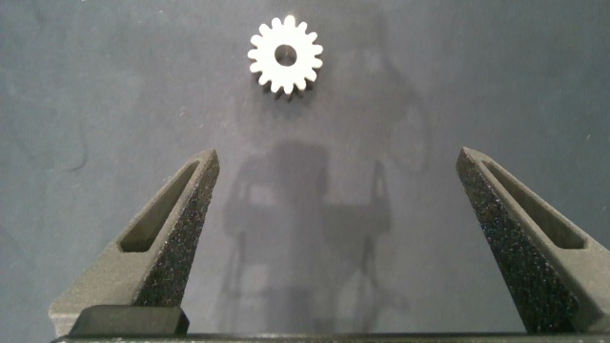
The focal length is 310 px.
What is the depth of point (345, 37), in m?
0.238
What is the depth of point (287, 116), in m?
0.239
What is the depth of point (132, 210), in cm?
23.5
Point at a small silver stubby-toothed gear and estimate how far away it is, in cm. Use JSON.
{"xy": [287, 36], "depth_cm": 20.6}
